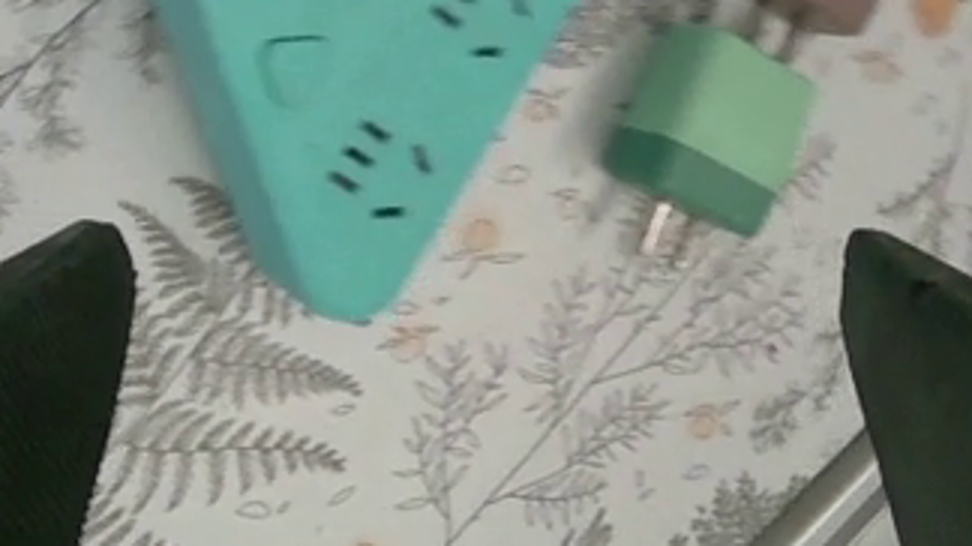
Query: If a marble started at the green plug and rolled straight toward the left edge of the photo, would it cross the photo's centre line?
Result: Yes.
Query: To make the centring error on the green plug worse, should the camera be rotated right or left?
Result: Left.
